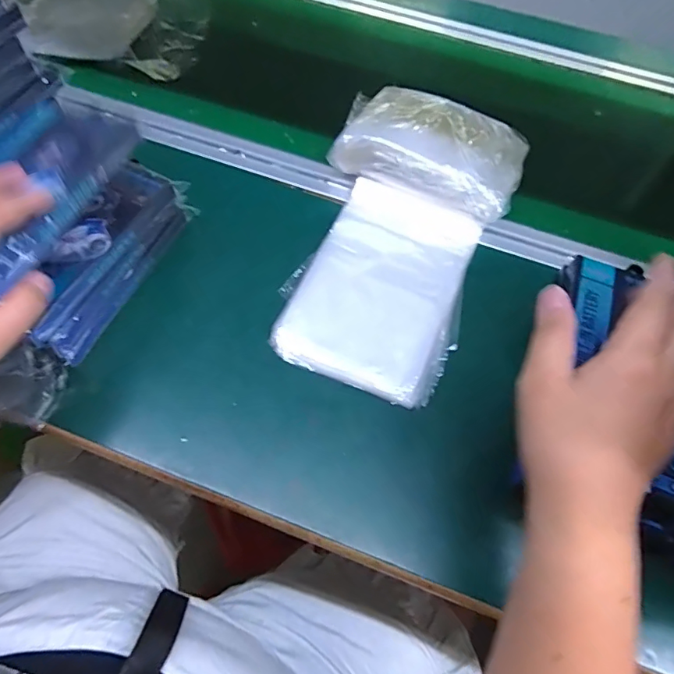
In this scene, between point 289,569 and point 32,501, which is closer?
point 32,501

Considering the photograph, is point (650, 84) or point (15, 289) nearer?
point (15, 289)

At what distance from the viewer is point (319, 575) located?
1.602ft

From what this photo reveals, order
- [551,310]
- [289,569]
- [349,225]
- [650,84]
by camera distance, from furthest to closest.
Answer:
[650,84] > [289,569] > [349,225] > [551,310]

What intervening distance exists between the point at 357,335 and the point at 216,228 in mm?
177

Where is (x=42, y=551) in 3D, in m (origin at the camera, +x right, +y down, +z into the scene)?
(-0.259, 0.189, 0.417)

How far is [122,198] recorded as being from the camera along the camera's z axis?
0.386m

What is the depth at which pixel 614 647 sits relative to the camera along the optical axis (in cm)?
21.1

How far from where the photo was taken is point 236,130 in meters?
0.518

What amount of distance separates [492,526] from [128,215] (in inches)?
14.03

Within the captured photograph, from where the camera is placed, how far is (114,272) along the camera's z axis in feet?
1.215

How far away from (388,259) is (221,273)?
0.151m

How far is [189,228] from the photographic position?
43.8 centimetres

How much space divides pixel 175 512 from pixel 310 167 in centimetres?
39.8

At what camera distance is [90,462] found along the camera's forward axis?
0.478 m

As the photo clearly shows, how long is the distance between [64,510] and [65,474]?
0.140 feet

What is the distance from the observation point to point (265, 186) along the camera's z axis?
480mm

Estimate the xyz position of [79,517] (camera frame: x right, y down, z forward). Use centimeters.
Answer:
(-23.8, 16.7, 43.7)

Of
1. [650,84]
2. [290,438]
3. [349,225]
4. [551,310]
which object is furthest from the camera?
[650,84]

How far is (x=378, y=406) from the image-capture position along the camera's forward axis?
361 millimetres

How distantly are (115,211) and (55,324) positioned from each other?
104mm

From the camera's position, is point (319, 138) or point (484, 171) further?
point (319, 138)

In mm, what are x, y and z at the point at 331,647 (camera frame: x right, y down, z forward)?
(-5, 277, 422)
